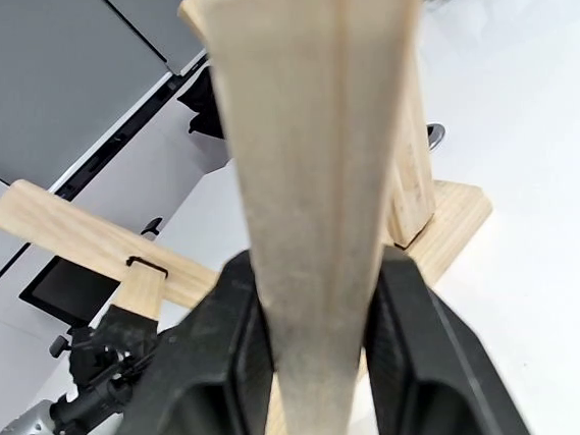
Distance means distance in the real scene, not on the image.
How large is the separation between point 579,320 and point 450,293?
2.78 inches

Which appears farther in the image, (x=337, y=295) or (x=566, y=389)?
(x=566, y=389)

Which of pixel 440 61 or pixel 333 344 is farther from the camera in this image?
pixel 440 61

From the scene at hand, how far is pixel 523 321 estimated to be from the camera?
169mm

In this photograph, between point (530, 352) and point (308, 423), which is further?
point (530, 352)

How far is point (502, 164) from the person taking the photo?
0.836 ft

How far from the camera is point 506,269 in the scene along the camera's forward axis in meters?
0.196

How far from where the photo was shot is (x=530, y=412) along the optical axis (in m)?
0.140

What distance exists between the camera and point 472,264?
0.213m

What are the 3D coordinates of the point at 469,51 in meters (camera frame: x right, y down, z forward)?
(0.240, -0.221, 0.416)

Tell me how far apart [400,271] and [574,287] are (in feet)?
0.559

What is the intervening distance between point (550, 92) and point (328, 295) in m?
0.334

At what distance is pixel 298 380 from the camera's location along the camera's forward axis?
0.078m

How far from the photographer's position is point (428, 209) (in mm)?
226

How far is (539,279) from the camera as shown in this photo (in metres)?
0.178

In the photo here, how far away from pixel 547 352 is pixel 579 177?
12.8 centimetres

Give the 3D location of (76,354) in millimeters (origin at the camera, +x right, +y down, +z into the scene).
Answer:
(-202, 130, 298)
